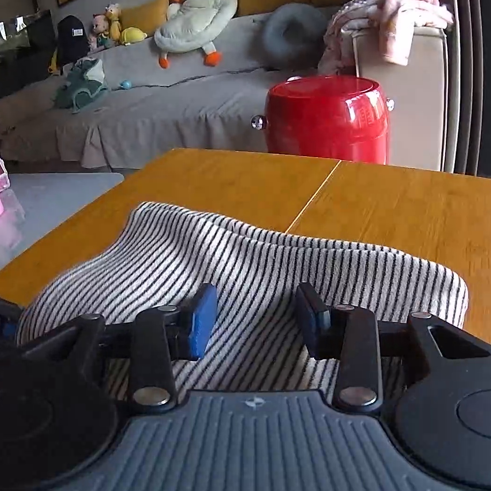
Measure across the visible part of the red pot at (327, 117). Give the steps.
True size: about 23.5 cm
Edge pixels: (265, 109), (388, 122)
Apparent size = sqrt((388 - 265)^2 + (122 - 109)^2) = 124 px
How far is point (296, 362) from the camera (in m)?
0.119
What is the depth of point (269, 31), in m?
1.318
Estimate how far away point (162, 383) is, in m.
0.060
